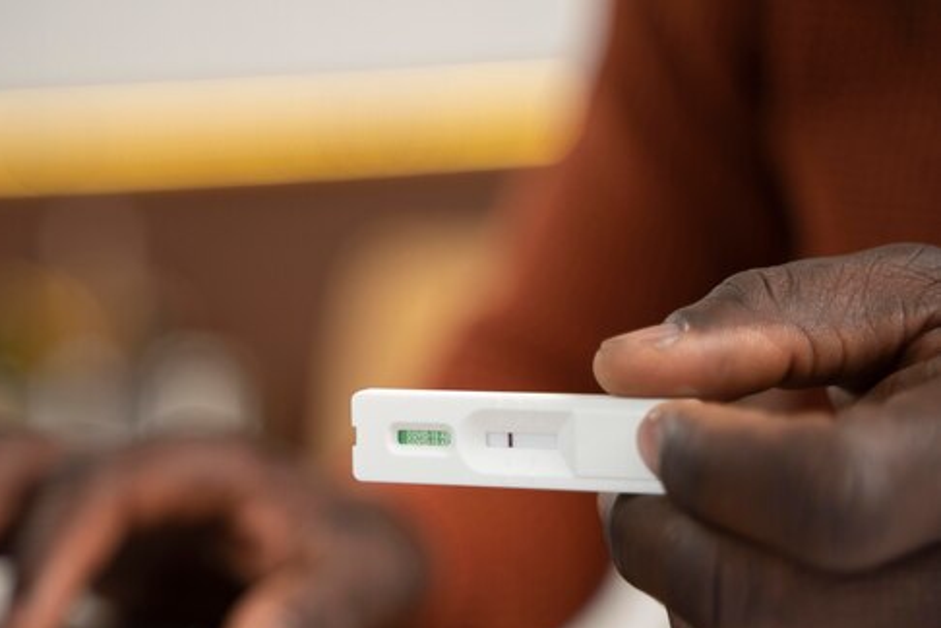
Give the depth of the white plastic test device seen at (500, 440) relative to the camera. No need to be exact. 47 centimeters.
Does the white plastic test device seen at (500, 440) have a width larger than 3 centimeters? No.
